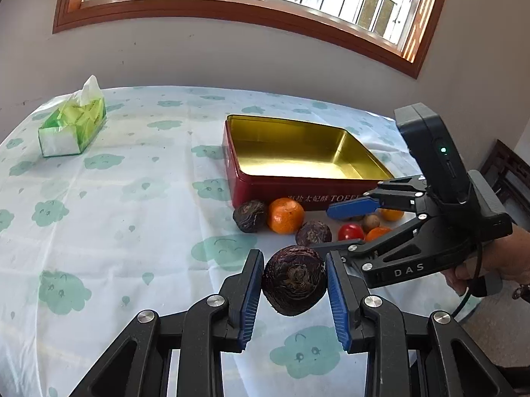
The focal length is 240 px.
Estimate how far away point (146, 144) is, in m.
0.320
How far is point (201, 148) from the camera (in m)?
0.350
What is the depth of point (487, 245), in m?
0.130
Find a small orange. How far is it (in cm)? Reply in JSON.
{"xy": [286, 214], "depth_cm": 23.9}
